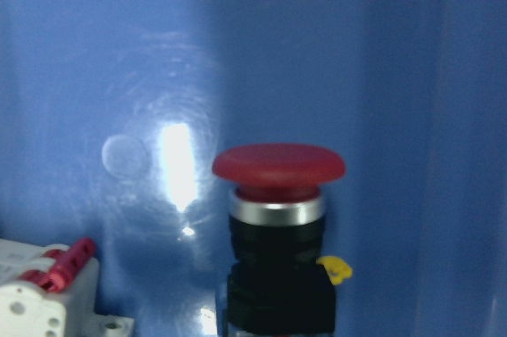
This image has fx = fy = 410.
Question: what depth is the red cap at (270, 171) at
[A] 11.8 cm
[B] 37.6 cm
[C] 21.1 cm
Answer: [A] 11.8 cm

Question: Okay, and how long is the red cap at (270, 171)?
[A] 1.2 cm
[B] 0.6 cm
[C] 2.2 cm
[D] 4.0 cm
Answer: [D] 4.0 cm

